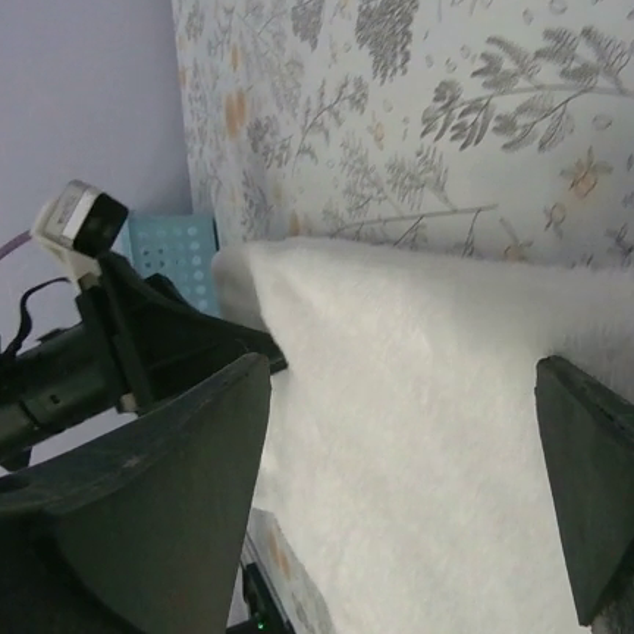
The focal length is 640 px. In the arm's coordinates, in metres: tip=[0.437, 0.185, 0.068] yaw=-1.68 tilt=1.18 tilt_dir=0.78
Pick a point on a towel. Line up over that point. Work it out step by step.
Towel: pixel (401, 480)
Spot straight below the gripper: (536, 337)
Offset right in the picture ≈ -0.080 m
Offset up in the picture ≈ -0.086 m
Picture right, in the arm's axes = (cos(yaw), sin(yaw)) = (cos(-1.68), sin(-1.68)) = (-0.109, -0.994)
Picture up, in the arm's axes = (-sin(yaw), cos(yaw)) = (0.994, -0.109)
Move = offset right · picture right + offset up · picture up = -0.080 · (-0.109, -0.994) + (-0.086) · (0.994, -0.109) = (-0.077, 0.089) m
Goal = tip + move = (0.437, 0.185) + (-0.077, 0.089) = (0.360, 0.274) m
Distance to move = √((-0.077)² + 0.089²) = 0.118 m
Lined up to begin with (within 0.02 m)? 0.118 ≥ 0.02, so no
